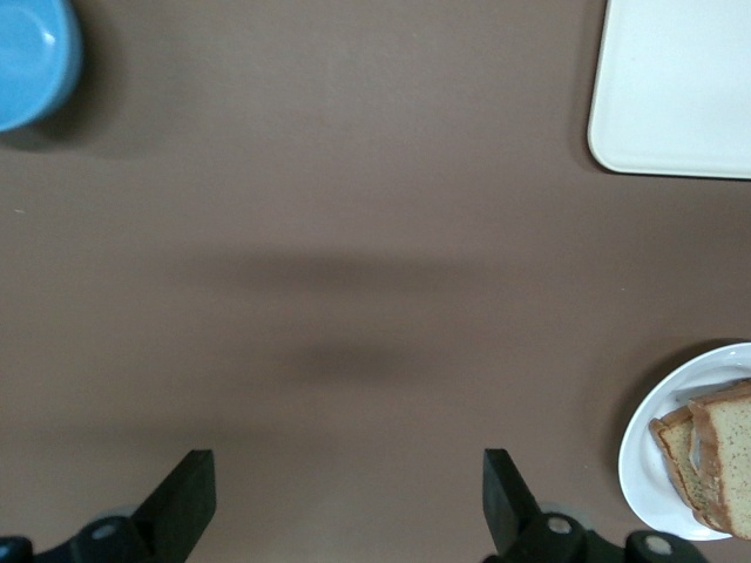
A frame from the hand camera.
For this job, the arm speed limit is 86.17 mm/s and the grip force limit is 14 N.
In this wrist-cam shot, is the bread at (728, 452) right of the fingers? (yes/no) Yes
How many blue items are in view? One.
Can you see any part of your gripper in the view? Yes, its black fingers.
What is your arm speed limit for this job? My arm speed limit for this job is 86.17 mm/s.
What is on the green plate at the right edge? The plate is white, and it holds sliced bread.
